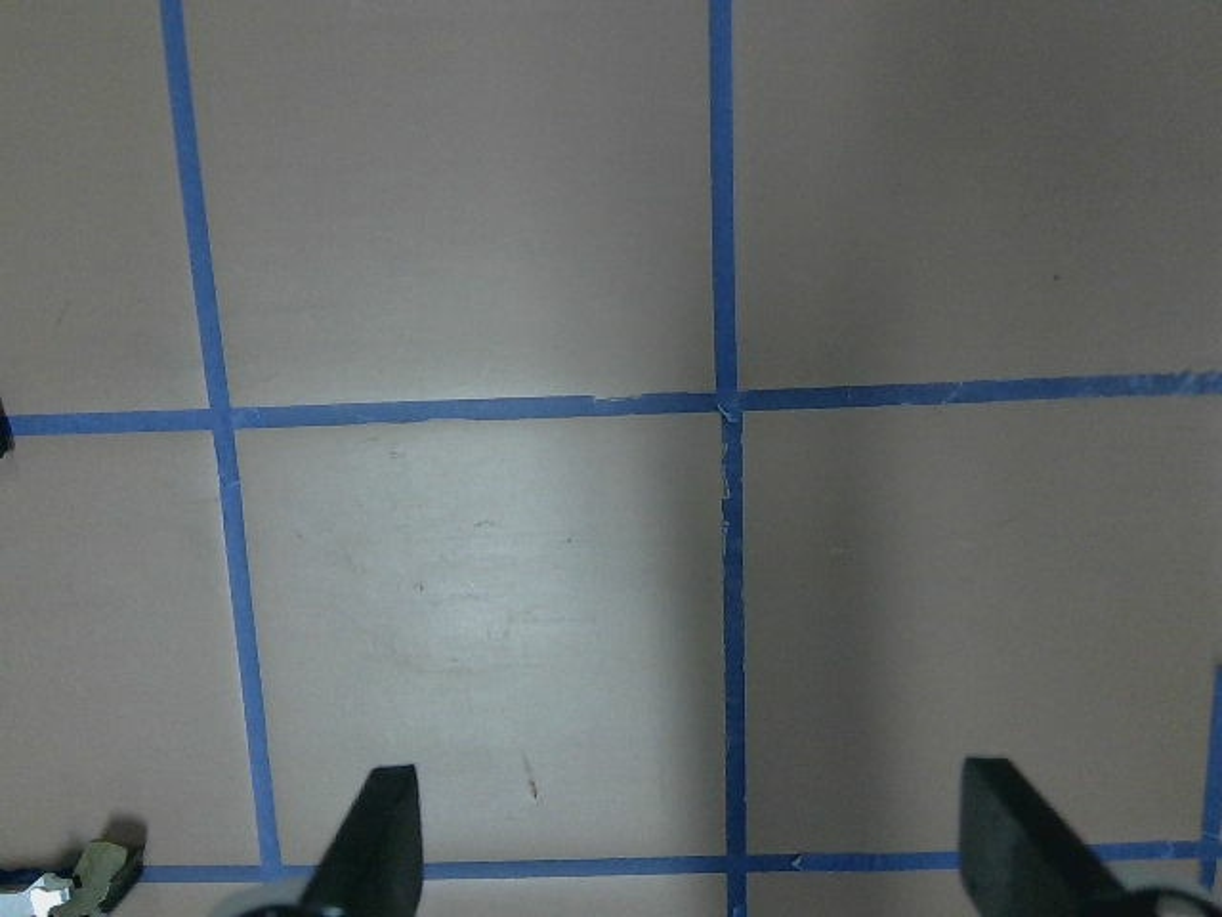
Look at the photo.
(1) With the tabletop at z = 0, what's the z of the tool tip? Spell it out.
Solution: twenty-seven centimetres
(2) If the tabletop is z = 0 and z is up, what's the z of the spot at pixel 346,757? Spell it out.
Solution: zero centimetres
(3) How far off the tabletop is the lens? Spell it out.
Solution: forty-two centimetres
